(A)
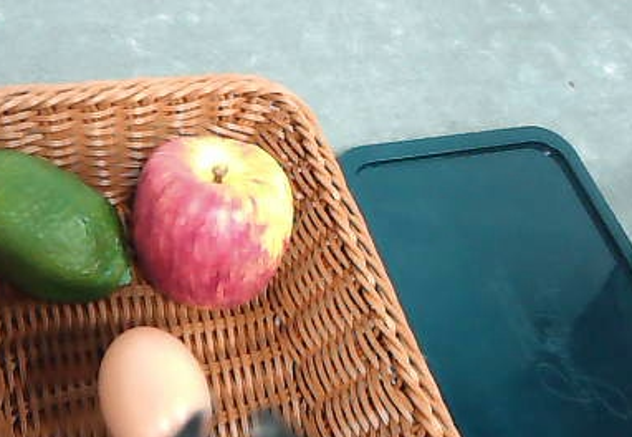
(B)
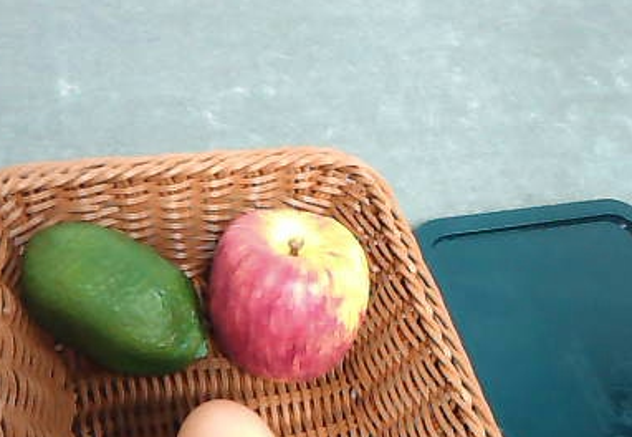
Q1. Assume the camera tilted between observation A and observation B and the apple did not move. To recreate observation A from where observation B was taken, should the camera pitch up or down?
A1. Down

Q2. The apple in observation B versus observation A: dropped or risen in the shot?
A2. Dropped

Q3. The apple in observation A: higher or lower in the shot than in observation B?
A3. Higher

